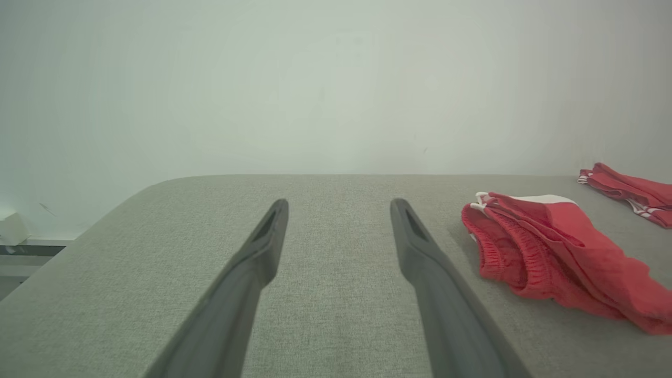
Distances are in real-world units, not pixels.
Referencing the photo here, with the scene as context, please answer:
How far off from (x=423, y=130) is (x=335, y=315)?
0.548 m

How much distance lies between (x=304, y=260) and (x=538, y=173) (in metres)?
0.766

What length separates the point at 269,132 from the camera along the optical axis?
2.031 ft

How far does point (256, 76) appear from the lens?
565 millimetres

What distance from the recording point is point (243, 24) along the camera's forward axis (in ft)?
1.707

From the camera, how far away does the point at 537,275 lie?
21.1 cm

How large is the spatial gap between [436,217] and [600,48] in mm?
682

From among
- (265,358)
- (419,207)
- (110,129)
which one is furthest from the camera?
(110,129)

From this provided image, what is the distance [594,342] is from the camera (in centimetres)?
20.4

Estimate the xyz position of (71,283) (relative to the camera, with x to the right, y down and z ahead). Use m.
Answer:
(-0.280, 0.087, 0.249)

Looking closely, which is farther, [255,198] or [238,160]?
[238,160]

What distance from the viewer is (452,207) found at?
0.372 metres

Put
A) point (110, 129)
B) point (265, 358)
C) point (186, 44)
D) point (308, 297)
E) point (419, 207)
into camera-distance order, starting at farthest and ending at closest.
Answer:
point (110, 129), point (186, 44), point (419, 207), point (308, 297), point (265, 358)

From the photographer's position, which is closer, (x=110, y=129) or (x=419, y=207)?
(x=419, y=207)

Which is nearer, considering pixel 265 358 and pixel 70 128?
pixel 265 358

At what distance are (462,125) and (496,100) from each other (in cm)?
9.8

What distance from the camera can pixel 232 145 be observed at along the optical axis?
629 mm

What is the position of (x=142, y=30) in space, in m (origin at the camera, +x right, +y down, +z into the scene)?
(-0.416, -0.365, 0.511)

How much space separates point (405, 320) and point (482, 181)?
368 millimetres

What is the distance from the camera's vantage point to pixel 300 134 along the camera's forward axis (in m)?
0.626

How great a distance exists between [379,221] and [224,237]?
197 mm

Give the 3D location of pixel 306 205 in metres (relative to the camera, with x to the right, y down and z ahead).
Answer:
(-0.045, 0.006, 0.370)

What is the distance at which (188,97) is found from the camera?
1.884ft
